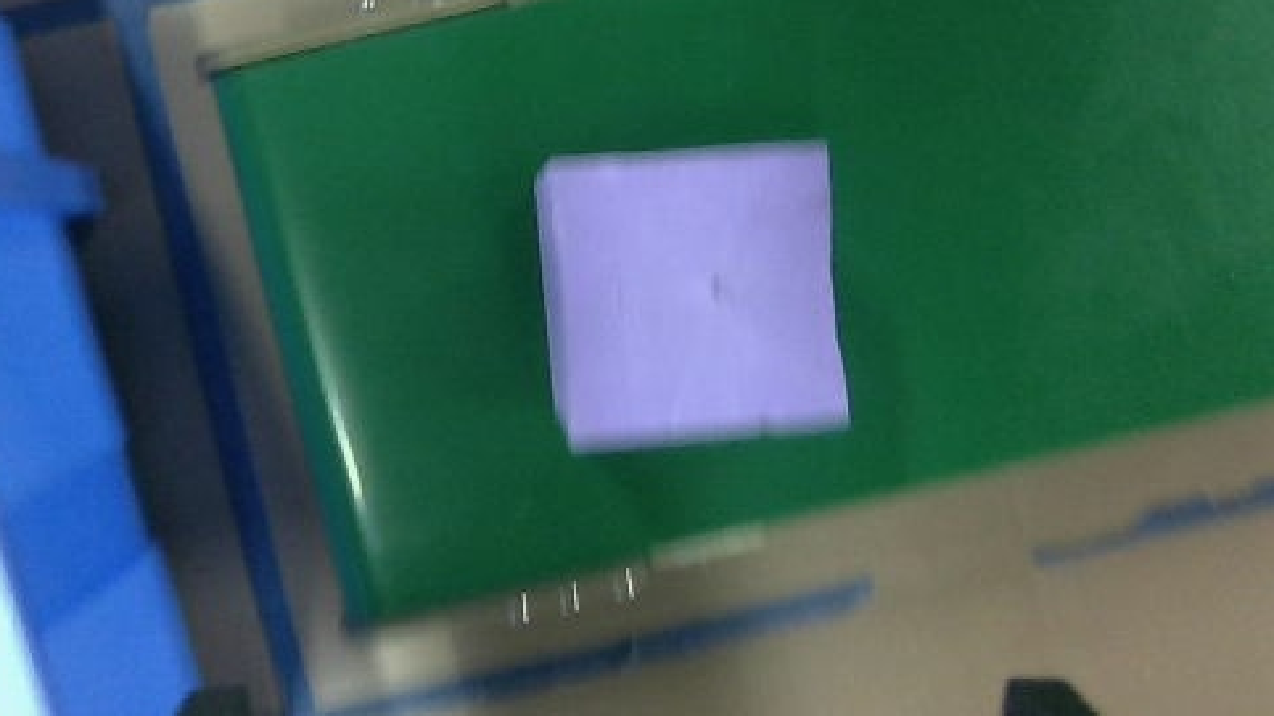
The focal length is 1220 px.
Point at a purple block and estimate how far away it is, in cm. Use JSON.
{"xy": [688, 257], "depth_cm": 29.0}
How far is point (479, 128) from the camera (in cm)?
30.5
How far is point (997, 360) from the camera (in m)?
0.310
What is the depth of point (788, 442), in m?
0.310
